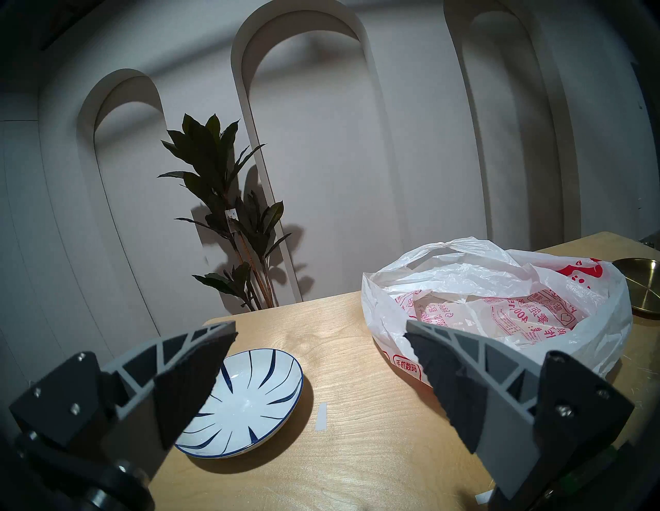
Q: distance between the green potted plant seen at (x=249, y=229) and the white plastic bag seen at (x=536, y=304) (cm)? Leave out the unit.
135.6

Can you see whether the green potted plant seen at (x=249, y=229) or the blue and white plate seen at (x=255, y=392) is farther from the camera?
green potted plant

